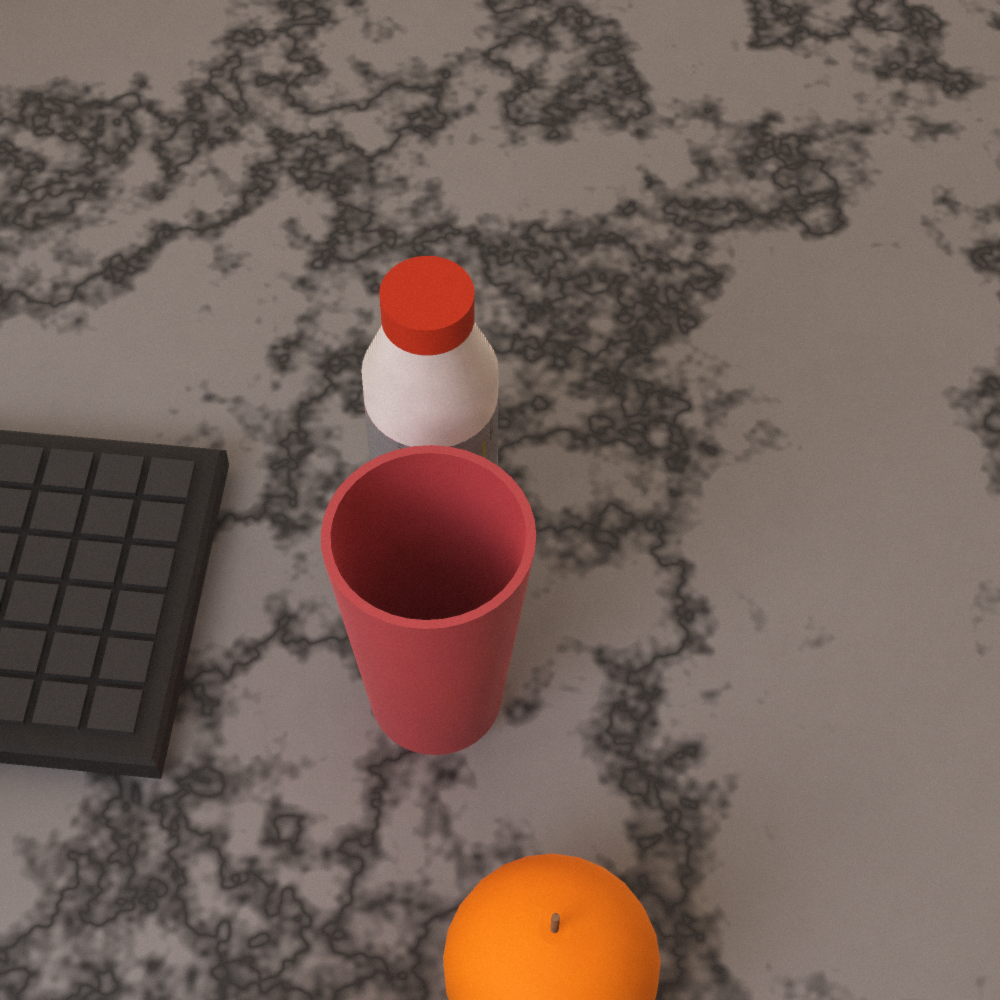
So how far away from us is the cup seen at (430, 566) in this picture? Approximately 0.646 m
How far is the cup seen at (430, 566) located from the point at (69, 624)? Approximately 0.131 m
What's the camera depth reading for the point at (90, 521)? Approximately 0.692 m
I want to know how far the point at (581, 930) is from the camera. Approximately 0.565 m
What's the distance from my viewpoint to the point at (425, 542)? Approximately 0.636 m
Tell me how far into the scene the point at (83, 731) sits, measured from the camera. Approximately 0.651 m
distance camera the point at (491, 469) Approximately 0.596 m
